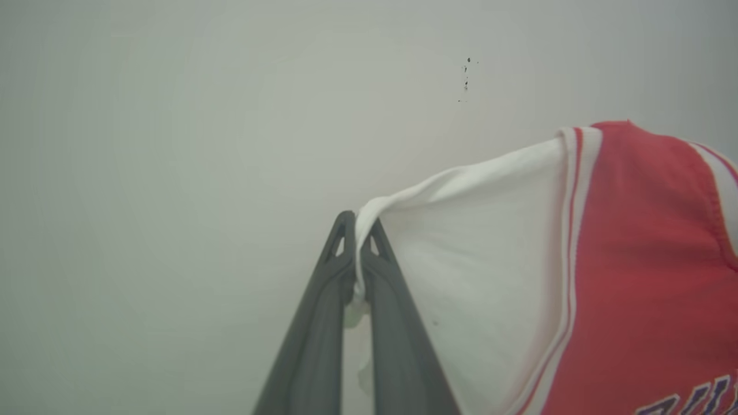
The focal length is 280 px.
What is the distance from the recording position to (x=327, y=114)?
1.142ft

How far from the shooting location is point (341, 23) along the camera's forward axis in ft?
1.083

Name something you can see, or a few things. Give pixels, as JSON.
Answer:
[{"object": "soft red jersey garment", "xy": [635, 259]}]

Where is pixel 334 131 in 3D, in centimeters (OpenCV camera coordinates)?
(-4.1, -8.5, 35.1)

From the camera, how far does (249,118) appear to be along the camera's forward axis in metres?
0.336

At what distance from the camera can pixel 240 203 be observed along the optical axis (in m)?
0.361

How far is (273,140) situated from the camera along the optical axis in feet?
1.114

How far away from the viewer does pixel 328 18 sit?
326mm

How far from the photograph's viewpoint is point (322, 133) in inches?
13.76

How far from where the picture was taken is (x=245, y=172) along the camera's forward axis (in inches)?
13.69

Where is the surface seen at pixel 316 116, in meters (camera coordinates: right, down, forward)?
(-0.062, -0.101, 0.346)
